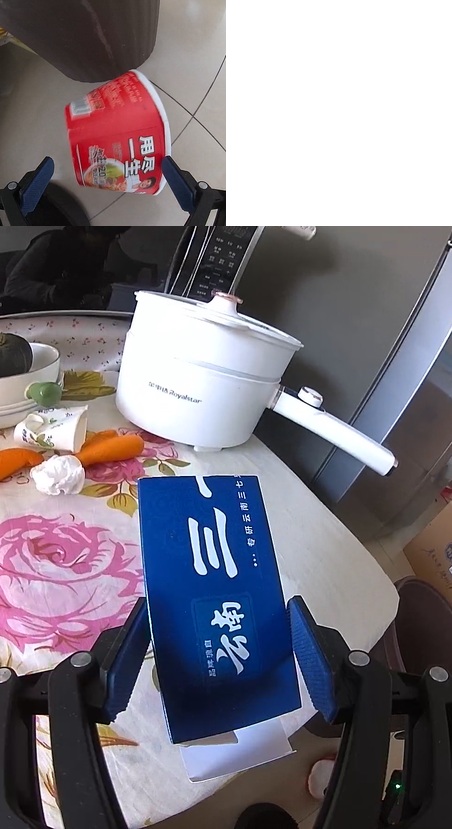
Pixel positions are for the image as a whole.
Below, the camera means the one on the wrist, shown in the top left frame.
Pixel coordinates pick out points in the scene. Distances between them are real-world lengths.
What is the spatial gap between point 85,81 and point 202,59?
17.1 centimetres

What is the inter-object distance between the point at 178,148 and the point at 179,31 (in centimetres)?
18.3

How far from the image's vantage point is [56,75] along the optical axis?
0.20 m

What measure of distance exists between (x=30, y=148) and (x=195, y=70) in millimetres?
277

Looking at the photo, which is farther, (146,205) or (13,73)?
(13,73)

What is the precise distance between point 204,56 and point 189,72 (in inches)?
1.91

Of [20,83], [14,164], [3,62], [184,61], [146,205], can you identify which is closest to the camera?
[146,205]

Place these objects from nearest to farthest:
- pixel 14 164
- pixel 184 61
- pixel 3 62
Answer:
pixel 184 61, pixel 14 164, pixel 3 62

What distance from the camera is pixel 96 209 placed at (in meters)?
0.14

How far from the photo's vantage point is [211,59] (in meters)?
0.15

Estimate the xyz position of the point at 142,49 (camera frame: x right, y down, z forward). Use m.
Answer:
(0.033, -0.071, 0.132)

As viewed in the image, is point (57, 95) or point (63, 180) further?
point (57, 95)

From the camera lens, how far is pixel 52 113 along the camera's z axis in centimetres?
18.5

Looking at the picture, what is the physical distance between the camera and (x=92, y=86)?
0.587ft

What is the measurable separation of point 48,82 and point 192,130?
0.23 metres

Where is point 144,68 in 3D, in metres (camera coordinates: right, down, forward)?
(0.041, -0.058, 0.164)

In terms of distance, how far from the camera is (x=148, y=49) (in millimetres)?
143

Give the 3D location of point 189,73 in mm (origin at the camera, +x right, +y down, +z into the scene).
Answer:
(101, -53, 149)

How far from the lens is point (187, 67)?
15.1 centimetres

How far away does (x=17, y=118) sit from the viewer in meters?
0.21

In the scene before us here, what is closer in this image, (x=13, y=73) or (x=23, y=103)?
(x=23, y=103)

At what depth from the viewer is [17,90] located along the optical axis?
0.752 ft

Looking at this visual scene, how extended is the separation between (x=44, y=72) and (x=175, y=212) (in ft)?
1.00
